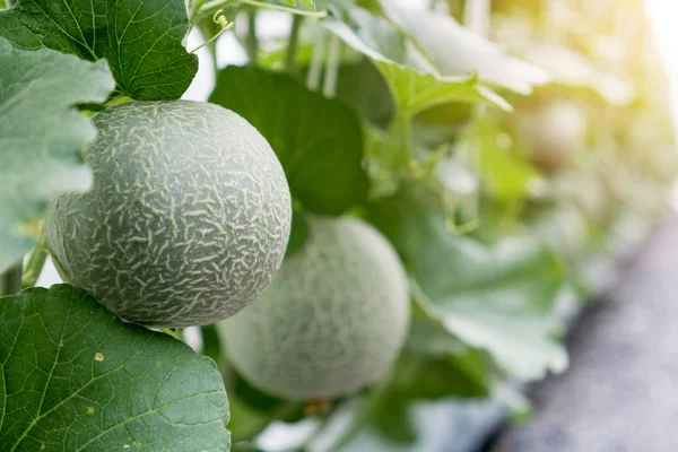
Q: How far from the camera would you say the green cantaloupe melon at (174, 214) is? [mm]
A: 585
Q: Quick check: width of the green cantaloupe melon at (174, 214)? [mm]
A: 123
